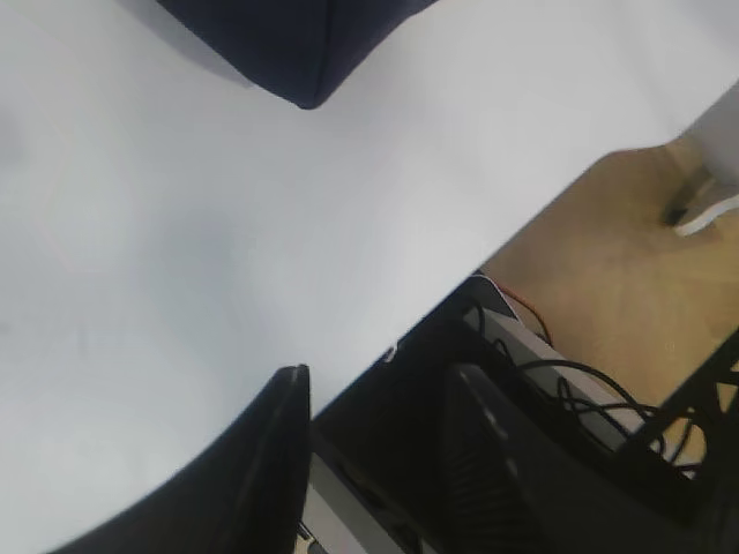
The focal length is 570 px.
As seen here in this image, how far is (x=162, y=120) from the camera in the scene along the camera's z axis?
0.949 feet

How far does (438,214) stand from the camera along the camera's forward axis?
0.339m

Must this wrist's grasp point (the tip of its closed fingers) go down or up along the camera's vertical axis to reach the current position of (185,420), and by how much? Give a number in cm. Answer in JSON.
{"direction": "down", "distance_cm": 5.7}

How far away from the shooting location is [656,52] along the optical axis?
1.214 ft

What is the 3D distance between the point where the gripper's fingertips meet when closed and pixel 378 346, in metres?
0.217

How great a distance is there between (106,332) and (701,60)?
40.2 cm

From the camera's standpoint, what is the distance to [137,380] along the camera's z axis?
301 mm

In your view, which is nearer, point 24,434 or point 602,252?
point 24,434

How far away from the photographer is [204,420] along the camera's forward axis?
0.313 meters

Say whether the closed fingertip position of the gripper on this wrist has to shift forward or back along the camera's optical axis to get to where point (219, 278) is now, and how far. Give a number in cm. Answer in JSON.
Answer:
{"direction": "forward", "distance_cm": 18.7}

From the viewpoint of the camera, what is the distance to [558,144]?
0.356m

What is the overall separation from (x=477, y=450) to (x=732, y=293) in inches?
59.17

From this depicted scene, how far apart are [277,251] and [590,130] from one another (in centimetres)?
21.1

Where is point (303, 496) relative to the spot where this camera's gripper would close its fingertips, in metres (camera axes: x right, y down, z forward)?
(-0.016, 0.016, -0.007)

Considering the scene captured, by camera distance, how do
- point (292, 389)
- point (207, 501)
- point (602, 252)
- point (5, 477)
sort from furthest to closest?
point (602, 252)
point (5, 477)
point (292, 389)
point (207, 501)

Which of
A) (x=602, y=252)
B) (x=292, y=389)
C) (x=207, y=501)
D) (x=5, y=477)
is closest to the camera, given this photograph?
(x=207, y=501)

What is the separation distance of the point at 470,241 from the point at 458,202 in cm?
2.5

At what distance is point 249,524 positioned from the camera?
0.224ft

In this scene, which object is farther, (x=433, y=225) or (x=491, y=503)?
(x=433, y=225)

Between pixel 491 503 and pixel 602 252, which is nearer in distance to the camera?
pixel 491 503

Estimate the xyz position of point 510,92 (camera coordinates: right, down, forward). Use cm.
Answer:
(8.6, -10.0, 34.5)

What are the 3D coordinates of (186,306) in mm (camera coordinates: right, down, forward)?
(-98, 26, 305)

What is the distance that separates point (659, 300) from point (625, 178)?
291 millimetres

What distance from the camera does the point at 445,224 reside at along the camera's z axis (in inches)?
13.42

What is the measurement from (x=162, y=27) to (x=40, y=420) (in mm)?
207

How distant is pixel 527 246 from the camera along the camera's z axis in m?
1.186

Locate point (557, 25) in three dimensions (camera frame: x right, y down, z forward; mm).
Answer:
(115, -142, 350)
